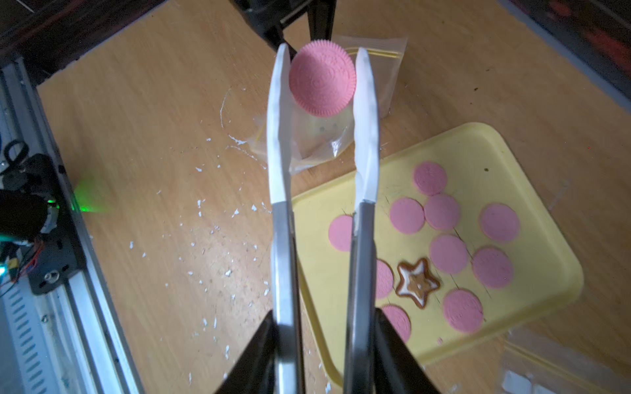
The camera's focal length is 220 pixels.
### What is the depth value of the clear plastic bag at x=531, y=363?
The depth of the clear plastic bag at x=531, y=363 is 235mm.

